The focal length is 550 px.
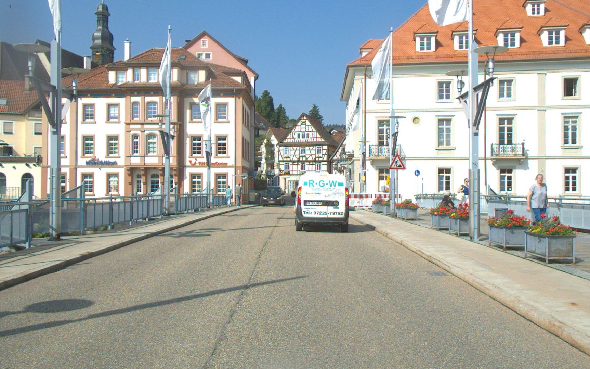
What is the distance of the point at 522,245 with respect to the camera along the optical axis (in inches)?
475

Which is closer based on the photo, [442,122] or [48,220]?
[48,220]

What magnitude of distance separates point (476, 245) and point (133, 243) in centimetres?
861

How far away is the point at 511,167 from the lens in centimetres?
4111

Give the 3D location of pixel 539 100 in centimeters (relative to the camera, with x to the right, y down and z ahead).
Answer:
(1813, -593, 4063)

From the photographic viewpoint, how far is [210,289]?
8134mm

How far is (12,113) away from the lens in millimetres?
65617

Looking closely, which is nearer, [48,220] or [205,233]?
[48,220]

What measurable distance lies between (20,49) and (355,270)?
9.21m

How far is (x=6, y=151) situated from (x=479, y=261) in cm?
6759

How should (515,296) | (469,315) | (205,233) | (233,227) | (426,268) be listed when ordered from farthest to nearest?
1. (233,227)
2. (205,233)
3. (426,268)
4. (515,296)
5. (469,315)

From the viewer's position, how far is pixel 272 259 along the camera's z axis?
36.7 feet

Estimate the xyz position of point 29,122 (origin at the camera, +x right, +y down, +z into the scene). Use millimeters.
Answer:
(-31755, -7055, 66240)

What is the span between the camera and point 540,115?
40.7m

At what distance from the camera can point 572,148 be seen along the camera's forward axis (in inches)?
1585

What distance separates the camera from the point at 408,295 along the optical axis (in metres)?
7.76

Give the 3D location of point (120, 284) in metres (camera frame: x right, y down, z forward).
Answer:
(-2.67, 1.47, 8.50)

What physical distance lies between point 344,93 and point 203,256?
143 ft

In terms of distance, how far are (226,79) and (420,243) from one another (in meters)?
43.2

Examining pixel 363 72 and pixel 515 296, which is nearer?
pixel 515 296

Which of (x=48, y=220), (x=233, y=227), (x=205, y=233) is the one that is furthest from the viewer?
(x=233, y=227)

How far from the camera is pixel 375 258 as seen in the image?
1156 cm

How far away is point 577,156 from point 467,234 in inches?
1146
